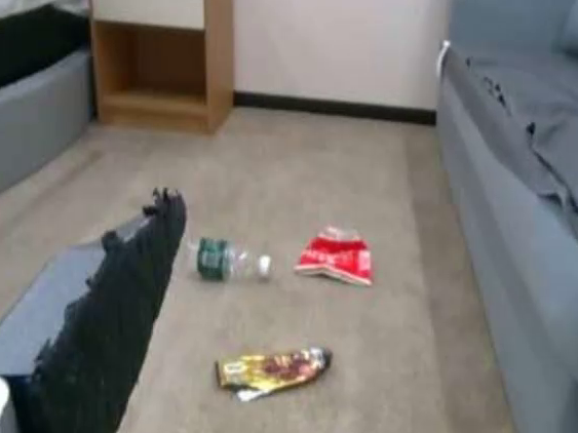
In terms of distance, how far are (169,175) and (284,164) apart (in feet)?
1.143

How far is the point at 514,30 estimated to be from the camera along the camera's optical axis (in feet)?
5.465

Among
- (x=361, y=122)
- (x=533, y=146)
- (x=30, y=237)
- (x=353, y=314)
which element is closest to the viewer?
(x=533, y=146)

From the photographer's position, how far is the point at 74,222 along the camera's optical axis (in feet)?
4.197

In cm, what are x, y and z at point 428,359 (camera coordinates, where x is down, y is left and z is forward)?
(19.9, -26.0, 90.2)

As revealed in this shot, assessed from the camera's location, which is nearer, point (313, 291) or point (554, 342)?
point (554, 342)

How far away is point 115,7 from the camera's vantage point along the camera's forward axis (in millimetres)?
1710

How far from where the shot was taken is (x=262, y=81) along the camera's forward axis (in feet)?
6.739

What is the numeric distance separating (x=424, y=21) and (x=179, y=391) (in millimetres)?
1473

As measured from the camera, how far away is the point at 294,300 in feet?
3.431

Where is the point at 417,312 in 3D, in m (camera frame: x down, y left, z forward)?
(0.150, -0.267, 1.013)

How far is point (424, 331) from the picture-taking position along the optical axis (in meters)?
0.965

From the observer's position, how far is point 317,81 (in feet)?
6.611

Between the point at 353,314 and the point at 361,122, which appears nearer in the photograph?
the point at 353,314

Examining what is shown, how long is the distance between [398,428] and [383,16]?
4.630 feet

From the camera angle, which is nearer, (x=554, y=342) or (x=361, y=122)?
(x=554, y=342)

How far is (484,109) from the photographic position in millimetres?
1041

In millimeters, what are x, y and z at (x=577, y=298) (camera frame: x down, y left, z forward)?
(70, -326, 528)

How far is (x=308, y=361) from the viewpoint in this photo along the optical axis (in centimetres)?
87.2

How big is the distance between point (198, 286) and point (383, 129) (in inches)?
42.51

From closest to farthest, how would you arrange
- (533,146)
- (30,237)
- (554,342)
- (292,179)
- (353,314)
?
1. (554,342)
2. (533,146)
3. (353,314)
4. (30,237)
5. (292,179)

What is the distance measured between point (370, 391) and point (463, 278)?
397 millimetres

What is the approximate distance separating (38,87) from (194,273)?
721 mm
